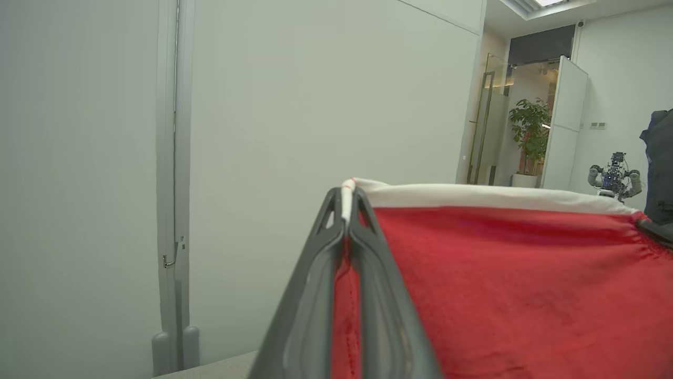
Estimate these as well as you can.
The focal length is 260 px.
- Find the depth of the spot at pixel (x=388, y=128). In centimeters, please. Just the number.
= 78.9
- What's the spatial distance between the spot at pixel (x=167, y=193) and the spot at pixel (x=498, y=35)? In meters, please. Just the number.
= 3.695
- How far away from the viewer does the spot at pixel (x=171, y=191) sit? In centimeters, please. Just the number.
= 57.8
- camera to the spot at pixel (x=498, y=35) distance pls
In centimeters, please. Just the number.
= 291.1
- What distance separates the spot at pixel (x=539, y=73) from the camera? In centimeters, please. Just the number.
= 304.7
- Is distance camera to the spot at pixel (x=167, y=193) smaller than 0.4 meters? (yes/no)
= no
